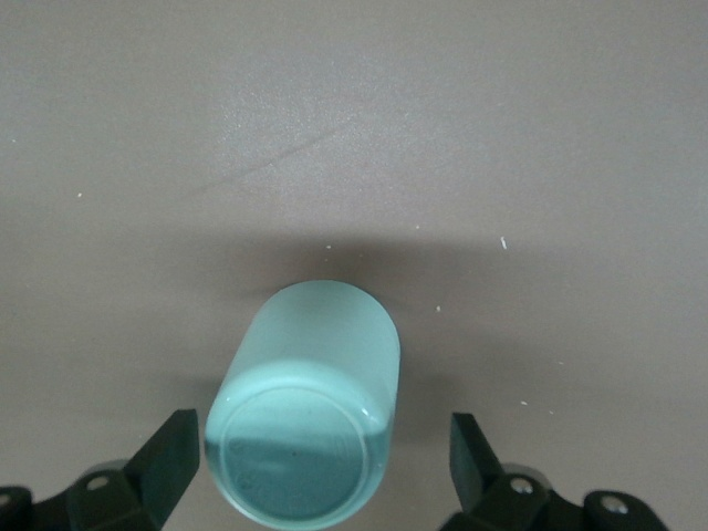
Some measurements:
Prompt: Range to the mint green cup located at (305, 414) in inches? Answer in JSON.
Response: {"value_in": 4.9}

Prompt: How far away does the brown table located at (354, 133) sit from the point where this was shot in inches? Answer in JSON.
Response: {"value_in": 7.4}

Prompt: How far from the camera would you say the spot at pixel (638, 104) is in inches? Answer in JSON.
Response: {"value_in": 7.3}

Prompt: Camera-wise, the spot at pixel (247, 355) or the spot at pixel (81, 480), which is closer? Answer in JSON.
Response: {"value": "spot at pixel (81, 480)"}

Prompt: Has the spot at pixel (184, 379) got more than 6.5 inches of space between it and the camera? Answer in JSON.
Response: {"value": true}

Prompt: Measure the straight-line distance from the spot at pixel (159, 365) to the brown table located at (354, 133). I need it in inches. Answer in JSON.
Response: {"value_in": 5.7}

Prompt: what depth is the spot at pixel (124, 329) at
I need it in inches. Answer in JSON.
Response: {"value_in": 8.1}

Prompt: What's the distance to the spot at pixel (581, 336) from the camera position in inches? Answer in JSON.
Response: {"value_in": 7.9}

